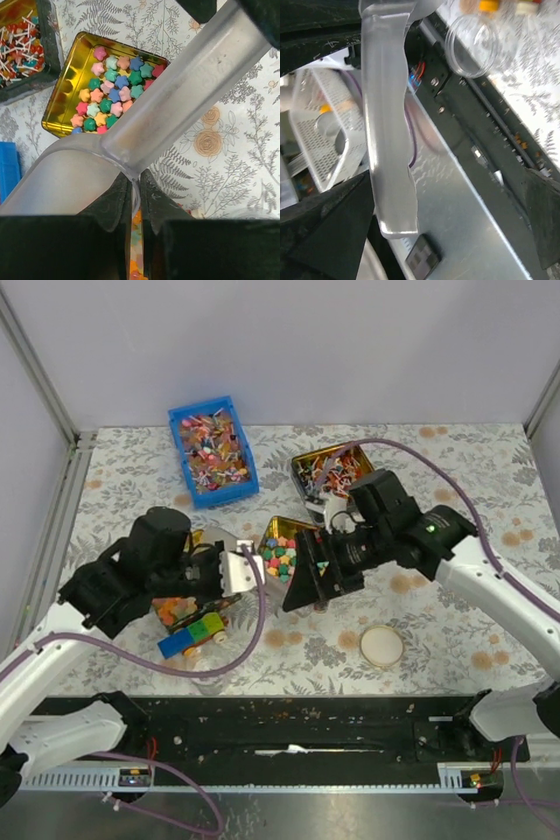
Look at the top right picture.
Query: Left of the end effector or right of it, where's the scoop handle at x=388, y=134?
Result: Left
